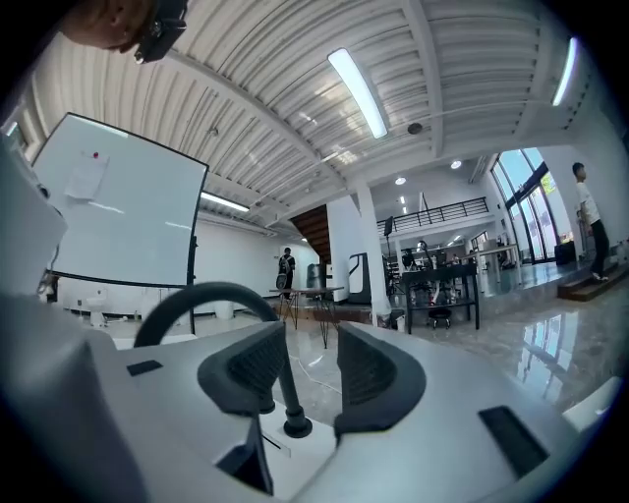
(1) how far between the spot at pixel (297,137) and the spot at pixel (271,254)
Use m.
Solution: 4.07 m.
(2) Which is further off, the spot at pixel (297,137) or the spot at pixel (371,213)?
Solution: The spot at pixel (371,213).
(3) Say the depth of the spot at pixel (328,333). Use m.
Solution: 2.19 m.
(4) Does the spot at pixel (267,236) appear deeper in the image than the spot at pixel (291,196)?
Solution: Yes.
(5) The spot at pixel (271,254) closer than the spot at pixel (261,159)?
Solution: No.
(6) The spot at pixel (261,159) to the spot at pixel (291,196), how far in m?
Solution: 1.35 m.
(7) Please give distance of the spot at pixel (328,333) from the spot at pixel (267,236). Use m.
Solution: 4.00 m.
